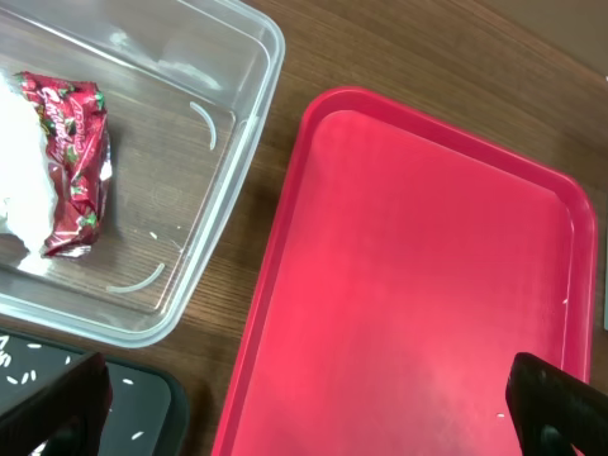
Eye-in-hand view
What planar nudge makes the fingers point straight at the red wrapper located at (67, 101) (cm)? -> 15.1 to the left, 3.2 up
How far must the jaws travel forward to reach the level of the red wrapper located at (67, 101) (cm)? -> 19.1
